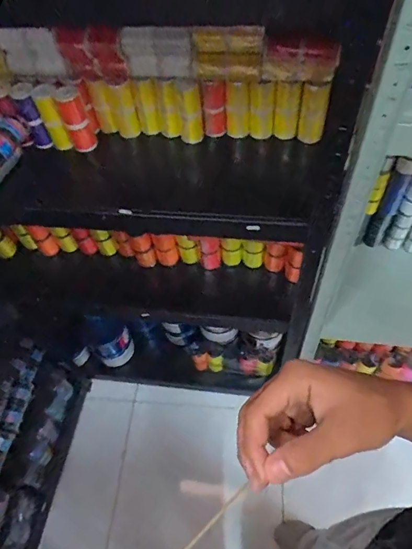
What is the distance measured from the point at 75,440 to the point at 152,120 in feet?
3.438

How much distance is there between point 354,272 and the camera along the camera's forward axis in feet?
3.307

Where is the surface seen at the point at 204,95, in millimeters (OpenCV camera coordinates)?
(-2, -309, 718)

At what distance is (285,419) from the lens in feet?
1.094

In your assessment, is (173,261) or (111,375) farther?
(111,375)

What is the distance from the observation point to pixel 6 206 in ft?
2.411

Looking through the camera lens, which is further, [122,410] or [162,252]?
[122,410]

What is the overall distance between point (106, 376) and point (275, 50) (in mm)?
1149

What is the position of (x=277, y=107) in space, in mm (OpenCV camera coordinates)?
(123, -286, 711)

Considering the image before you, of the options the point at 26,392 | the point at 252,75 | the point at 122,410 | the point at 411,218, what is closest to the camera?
the point at 252,75

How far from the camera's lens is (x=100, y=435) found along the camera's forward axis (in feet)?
4.504

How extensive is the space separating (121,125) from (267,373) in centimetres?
88.0

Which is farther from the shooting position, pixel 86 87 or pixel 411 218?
pixel 411 218

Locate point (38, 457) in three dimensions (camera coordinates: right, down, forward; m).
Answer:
(-0.490, 0.534, 1.211)

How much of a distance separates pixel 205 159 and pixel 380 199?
1.248 feet

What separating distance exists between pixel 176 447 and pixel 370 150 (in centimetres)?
121.3

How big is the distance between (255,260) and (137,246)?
0.948ft

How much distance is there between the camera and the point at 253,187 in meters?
0.826

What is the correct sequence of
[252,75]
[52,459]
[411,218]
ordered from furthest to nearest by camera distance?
[52,459] → [411,218] → [252,75]

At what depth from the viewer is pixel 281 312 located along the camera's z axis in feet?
3.494

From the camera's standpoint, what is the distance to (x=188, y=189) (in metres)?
0.836

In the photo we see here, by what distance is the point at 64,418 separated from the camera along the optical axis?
1.318 m

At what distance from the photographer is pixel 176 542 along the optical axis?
1.291 metres
